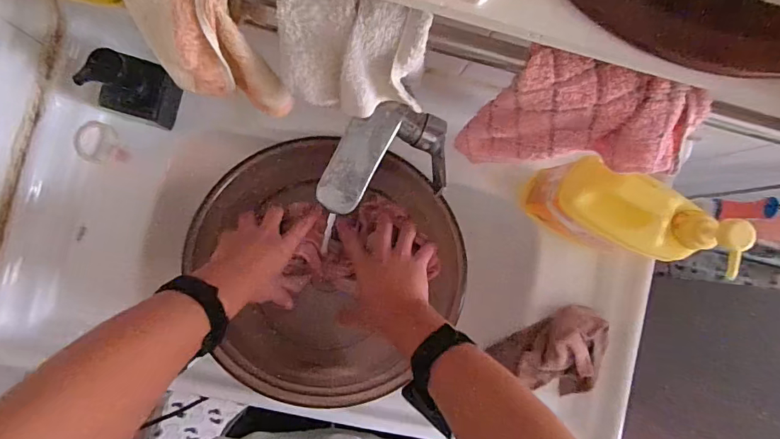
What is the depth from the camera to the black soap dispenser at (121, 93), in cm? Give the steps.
Edge pixels: (73, 75), (178, 111)
Physical span across the line of sight ≈ 13.0 cm
Span in pixels = √((178 - 73)² + (111 - 75)²) = 111 px
Focal length ≈ 460 px
Distance = focal length · physical span / span in pixels = 460 · 13.0 / 111 = 53.9 cm
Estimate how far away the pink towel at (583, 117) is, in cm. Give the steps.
Edge pixels: (486, 103), (707, 117)
Physical span across the line of sight ≈ 19.5 cm
Span in pixels = √((707 - 486)² + (117 - 103)²) = 221 px
Distance = focal length · physical span / span in pixels = 460 · 19.5 / 221 = 40.6 cm
